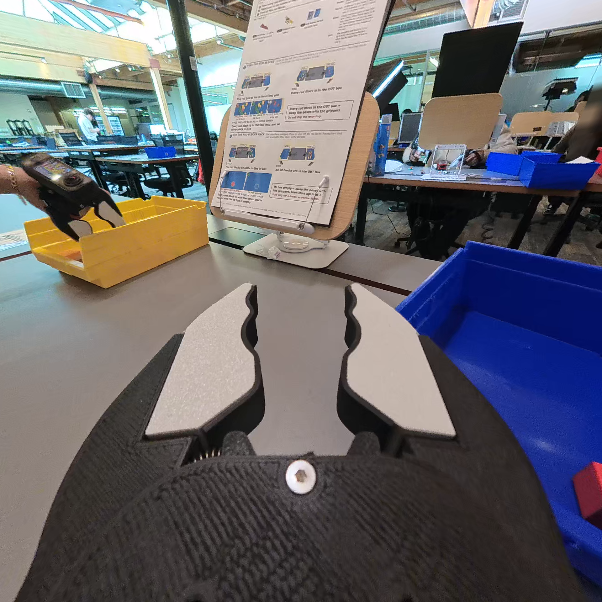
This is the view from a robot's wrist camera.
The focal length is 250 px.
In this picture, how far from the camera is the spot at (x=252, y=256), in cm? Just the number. 59.1
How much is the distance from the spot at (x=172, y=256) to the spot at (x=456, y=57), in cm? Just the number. 152.3
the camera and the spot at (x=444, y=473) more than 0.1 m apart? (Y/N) N.
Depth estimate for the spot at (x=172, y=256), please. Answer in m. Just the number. 0.576
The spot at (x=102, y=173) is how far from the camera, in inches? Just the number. 154.8
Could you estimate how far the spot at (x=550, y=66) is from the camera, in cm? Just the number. 448.9
